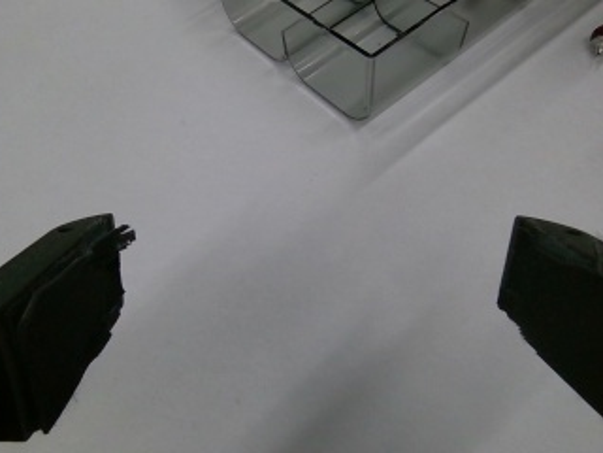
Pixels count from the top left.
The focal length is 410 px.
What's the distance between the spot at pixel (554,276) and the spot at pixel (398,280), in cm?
The direct distance between the spot at pixel (554,276) and the spot at pixel (398,280) works out to 8.4 cm.
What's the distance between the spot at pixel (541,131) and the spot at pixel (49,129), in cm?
The direct distance between the spot at pixel (541,131) and the spot at pixel (49,129) works out to 25.3 cm.
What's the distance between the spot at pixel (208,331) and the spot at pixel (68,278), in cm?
The direct distance between the spot at pixel (208,331) and the spot at pixel (68,278) works out to 9.6 cm.
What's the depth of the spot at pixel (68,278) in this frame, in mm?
From the viewpoint of this photo, the spot at pixel (68,278) is 70 mm away.
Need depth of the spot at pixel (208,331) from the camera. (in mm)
Measured from the camera, the spot at pixel (208,331) is 161 mm away.
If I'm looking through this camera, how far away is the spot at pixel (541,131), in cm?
Relative to the camera, the spot at pixel (541,131) sits at a depth of 18.8 cm.
